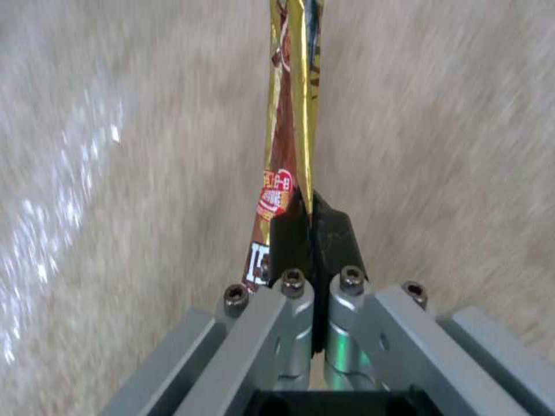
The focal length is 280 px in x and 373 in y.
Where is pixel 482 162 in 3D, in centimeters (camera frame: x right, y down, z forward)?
(13.1, -2.2, 18.0)

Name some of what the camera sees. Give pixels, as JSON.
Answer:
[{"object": "glossy gold-brown wrapper", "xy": [292, 116]}]

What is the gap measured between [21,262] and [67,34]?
139mm

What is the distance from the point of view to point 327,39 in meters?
0.20

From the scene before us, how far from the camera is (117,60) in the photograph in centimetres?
21.9

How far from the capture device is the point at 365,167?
0.19 metres

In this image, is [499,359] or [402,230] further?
[402,230]

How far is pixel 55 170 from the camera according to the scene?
21.0cm

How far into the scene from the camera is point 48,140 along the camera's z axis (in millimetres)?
214

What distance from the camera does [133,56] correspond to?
0.715ft

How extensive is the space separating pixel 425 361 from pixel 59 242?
0.24m

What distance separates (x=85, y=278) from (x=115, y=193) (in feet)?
0.16

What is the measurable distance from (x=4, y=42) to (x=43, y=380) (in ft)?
0.68

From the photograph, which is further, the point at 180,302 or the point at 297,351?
the point at 180,302

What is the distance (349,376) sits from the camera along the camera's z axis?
9.4cm

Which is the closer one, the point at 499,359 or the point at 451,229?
the point at 499,359

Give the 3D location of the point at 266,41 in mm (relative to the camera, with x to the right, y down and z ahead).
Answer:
(-9, -94, 209)

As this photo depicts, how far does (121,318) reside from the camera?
189mm
